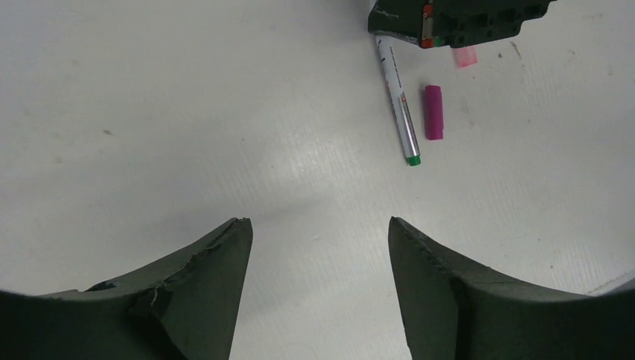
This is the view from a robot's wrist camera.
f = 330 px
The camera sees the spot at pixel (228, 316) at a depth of 4.5 inches.
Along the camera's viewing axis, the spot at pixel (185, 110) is 8.8 inches out.
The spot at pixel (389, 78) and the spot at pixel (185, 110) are 6.0 inches apart.
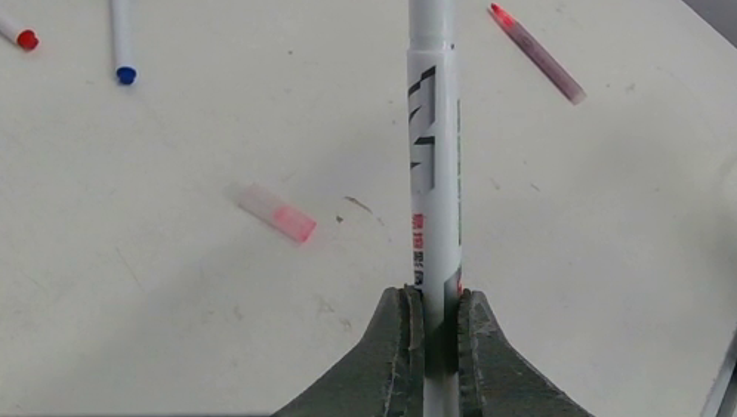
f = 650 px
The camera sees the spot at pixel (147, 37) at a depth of 15.0 inches.
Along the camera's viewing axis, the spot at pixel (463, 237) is 14.9 inches out.
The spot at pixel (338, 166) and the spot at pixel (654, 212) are 9.4 inches apart.
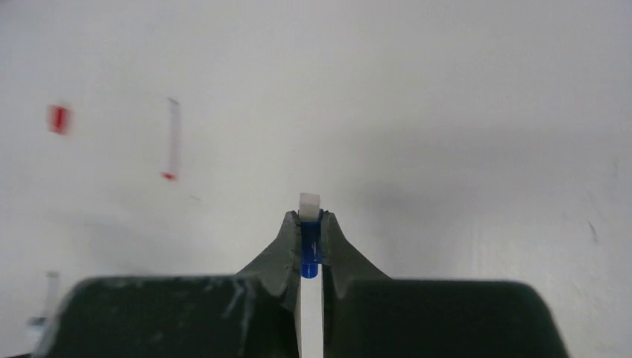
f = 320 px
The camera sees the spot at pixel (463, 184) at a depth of 9.2 inches.
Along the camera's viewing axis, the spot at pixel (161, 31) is 14.6 inches out.
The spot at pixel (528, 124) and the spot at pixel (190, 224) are 12.0 inches apart.
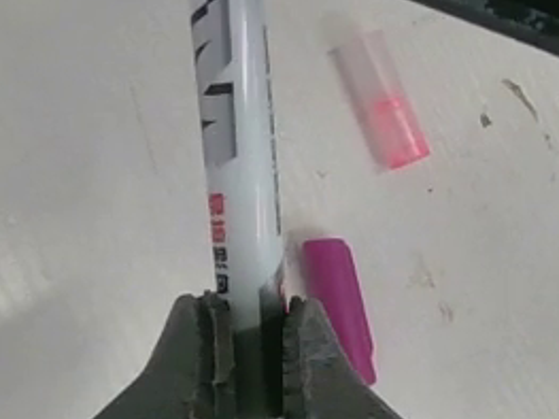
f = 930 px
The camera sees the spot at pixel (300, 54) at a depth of 10.3 inches.
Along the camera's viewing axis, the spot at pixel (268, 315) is 5.4 inches out.
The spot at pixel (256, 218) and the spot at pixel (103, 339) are 4.2 inches apart.
